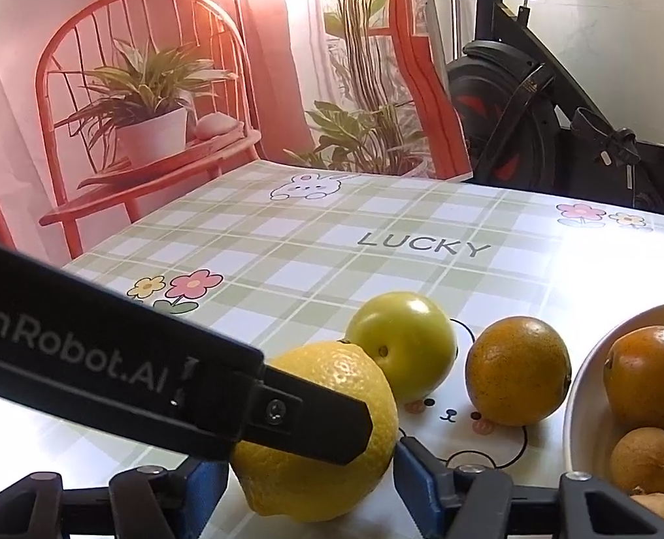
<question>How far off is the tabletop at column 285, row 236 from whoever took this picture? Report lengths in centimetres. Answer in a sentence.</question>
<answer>The range from the camera to the tabletop at column 285, row 236 is 37.2 centimetres.</answer>
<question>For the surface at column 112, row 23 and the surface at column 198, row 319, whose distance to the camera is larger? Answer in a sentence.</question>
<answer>Of the surface at column 112, row 23 and the surface at column 198, row 319, the one with the larger depth is the surface at column 112, row 23.</answer>
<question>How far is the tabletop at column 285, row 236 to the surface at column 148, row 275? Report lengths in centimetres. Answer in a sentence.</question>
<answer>Between the tabletop at column 285, row 236 and the surface at column 148, row 275, the distance is 10.9 centimetres.</answer>
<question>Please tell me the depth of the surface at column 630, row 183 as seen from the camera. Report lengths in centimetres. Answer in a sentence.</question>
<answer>The surface at column 630, row 183 sits 79.0 centimetres from the camera.</answer>
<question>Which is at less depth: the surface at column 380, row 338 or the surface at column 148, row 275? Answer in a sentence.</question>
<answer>Between the surface at column 148, row 275 and the surface at column 380, row 338, the nearer to the camera turns out to be the surface at column 380, row 338.</answer>
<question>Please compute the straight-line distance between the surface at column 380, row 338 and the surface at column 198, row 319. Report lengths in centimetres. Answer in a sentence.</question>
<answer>The distance of the surface at column 380, row 338 from the surface at column 198, row 319 is about 14.4 centimetres.</answer>
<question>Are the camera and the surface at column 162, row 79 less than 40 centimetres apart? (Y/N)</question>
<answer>N</answer>
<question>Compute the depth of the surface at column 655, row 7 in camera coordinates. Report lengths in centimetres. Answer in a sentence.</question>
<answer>The scene depth at the surface at column 655, row 7 is 84.7 centimetres.</answer>
